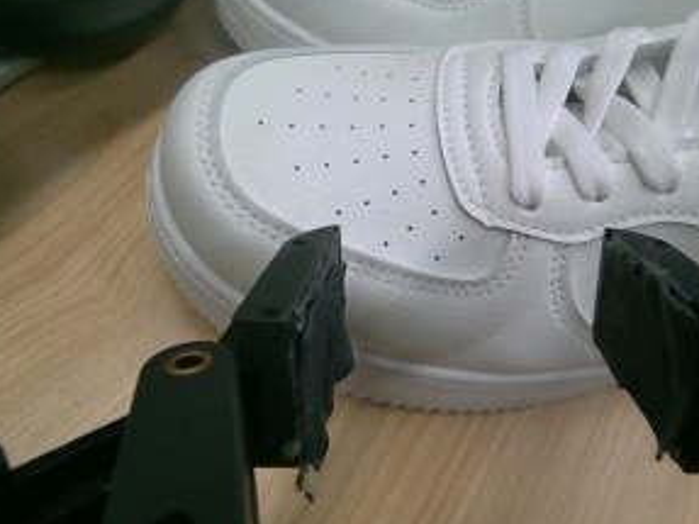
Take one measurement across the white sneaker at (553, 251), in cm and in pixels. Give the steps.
Physical span: about 9.8 cm
Edges: (527, 45), (571, 393)
Span in the image = sqrt((571 - 527)^2 + (393 - 45)^2) = 351 px
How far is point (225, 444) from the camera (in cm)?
5.5
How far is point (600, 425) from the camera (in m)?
0.177
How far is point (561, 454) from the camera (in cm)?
17.0
